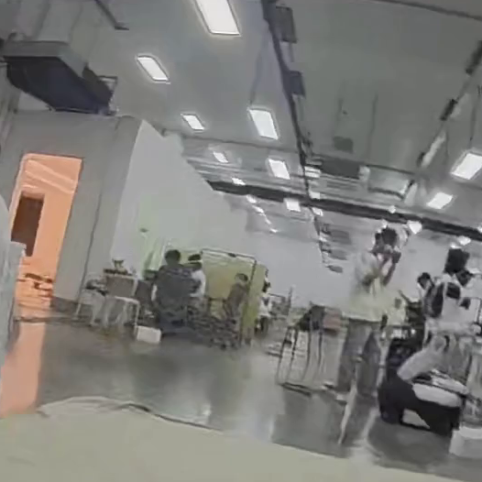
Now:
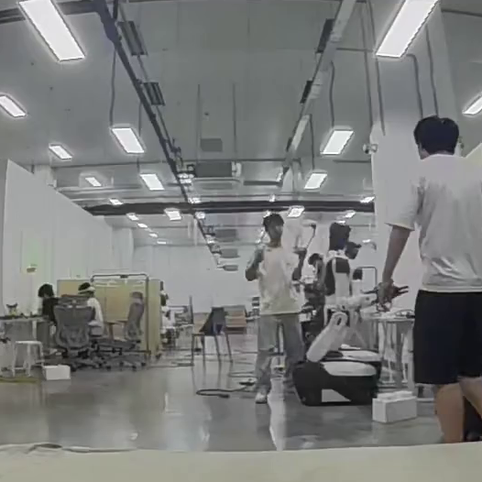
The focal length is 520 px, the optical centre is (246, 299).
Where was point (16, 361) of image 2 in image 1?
[111, 315]
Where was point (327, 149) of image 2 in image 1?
[458, 172]
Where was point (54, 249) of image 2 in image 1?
[170, 215]
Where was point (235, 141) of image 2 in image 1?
[368, 145]
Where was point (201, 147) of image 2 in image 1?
[333, 144]
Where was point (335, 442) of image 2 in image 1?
[408, 465]
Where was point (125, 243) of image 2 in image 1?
[239, 223]
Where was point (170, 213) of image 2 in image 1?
[290, 203]
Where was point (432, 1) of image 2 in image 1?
out of view
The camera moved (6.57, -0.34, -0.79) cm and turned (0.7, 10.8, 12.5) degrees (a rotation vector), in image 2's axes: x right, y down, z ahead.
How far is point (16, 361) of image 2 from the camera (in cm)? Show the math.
In image 1: (111, 315)
Lens distortion: too large to triangulate
Estimated depth ≈ 643.4 cm
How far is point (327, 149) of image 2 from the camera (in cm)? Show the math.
In image 1: (458, 172)
Lens distortion: too large to triangulate
Estimated depth ≈ 810.3 cm
